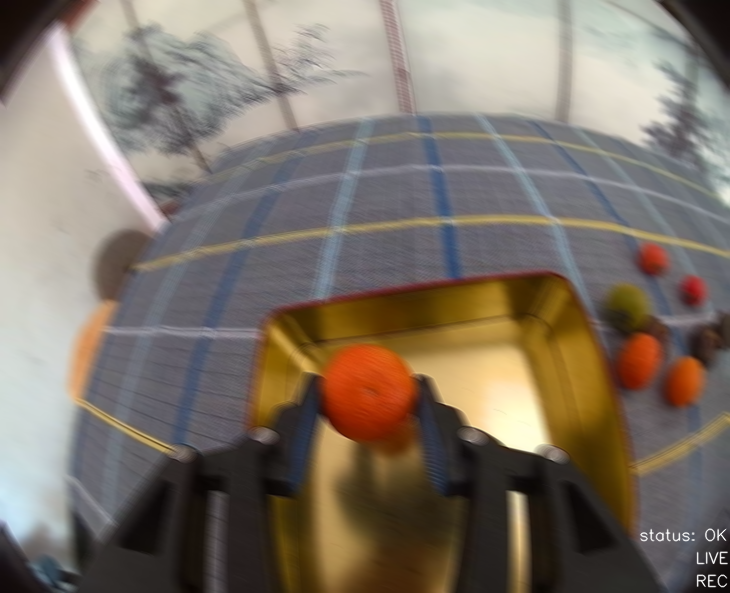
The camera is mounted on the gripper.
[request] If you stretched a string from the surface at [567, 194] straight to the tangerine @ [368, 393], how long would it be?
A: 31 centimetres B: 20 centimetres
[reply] A
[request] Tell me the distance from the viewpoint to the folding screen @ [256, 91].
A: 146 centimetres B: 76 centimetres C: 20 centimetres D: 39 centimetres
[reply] B
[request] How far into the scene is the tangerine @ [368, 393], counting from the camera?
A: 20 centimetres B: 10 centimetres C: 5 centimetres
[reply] B
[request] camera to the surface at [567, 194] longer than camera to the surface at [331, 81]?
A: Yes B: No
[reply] B
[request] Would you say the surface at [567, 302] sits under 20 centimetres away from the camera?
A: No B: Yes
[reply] B
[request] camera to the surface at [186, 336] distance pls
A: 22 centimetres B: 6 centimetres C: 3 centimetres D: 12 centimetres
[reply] A
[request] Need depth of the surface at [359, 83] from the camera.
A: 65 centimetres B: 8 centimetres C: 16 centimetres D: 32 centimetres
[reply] A
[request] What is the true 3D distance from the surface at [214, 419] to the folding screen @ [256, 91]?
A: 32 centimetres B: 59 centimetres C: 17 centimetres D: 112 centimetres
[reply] D
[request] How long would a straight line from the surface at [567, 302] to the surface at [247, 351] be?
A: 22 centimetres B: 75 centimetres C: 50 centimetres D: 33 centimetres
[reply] A
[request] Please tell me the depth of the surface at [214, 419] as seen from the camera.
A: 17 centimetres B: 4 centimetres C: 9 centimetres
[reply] A
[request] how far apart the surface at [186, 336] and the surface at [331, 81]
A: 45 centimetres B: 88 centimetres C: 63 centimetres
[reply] B
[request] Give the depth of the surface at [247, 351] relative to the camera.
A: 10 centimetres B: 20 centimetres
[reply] B
